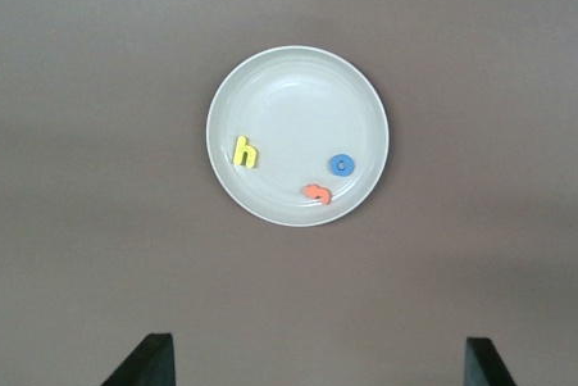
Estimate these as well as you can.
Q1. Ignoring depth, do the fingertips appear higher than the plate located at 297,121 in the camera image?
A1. no

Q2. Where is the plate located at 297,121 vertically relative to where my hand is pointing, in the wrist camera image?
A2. up: 6.5 centimeters

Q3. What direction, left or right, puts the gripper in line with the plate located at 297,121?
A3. left

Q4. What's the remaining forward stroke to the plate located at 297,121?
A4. about 40.2 centimeters

